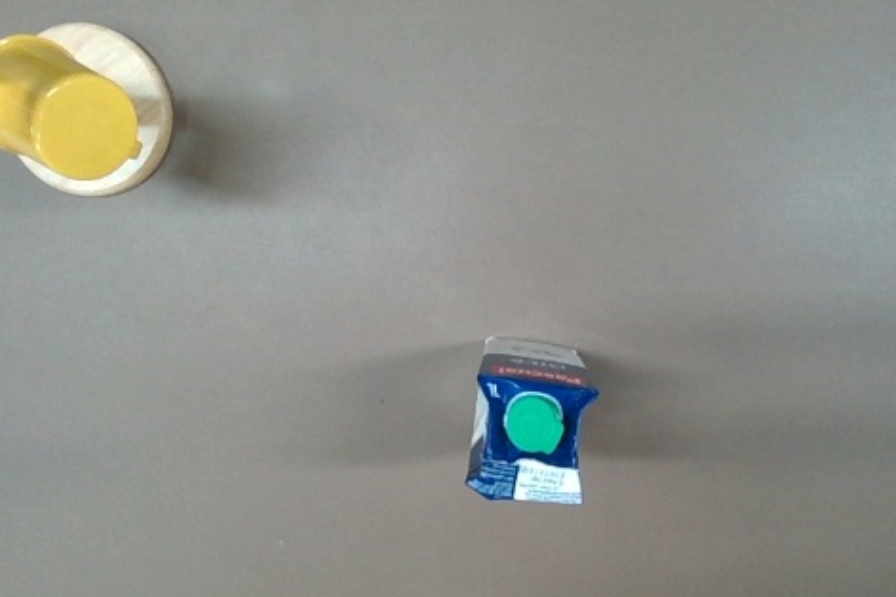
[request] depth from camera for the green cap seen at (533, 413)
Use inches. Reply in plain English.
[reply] Looking through the camera, the green cap seen at (533, 413) is about 16.3 in away.
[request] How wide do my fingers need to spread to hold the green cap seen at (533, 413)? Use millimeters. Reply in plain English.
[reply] Measured across, the green cap seen at (533, 413) comes to 33 mm.
